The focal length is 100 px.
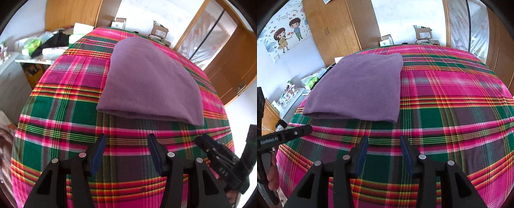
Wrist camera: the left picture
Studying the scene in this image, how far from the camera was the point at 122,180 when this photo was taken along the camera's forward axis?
4.01 inches

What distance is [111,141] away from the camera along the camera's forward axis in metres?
0.125

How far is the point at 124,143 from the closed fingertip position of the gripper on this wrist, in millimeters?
13

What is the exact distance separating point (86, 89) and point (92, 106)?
0.111 feet

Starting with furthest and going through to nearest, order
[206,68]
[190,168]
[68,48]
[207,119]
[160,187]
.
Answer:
1. [206,68]
2. [207,119]
3. [68,48]
4. [160,187]
5. [190,168]

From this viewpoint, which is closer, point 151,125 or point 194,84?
point 151,125

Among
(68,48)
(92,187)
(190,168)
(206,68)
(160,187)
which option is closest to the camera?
(190,168)

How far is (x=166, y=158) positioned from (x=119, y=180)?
0.071 m

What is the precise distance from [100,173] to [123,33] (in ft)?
1.629

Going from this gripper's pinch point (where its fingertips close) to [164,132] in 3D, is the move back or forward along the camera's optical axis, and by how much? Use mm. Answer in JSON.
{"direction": "forward", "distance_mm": 28}

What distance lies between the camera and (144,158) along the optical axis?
0.126 meters

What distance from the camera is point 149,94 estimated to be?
126 mm

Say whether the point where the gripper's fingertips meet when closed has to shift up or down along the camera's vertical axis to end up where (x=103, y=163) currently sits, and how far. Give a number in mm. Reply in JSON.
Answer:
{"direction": "down", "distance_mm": 33}

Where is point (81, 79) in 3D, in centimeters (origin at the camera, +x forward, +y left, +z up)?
(15.9, 8.5, 5.6)

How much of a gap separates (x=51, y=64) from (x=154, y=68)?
0.453 meters

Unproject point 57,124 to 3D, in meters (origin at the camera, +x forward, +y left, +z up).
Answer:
(0.110, 0.097, -0.020)

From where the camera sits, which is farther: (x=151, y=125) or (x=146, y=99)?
(x=151, y=125)

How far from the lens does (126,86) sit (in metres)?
0.122

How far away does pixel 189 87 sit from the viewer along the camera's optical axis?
0.185 meters

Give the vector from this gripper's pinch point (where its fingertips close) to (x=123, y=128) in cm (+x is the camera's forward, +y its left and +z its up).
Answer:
(0.9, 0.7, 0.9)

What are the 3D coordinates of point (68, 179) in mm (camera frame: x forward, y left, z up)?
(81, 73, -85)

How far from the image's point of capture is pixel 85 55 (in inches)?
7.71

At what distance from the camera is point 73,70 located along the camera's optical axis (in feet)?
0.537

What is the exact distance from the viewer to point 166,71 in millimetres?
172

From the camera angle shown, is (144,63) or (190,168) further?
(144,63)

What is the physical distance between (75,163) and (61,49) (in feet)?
1.776

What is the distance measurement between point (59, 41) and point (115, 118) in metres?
0.611
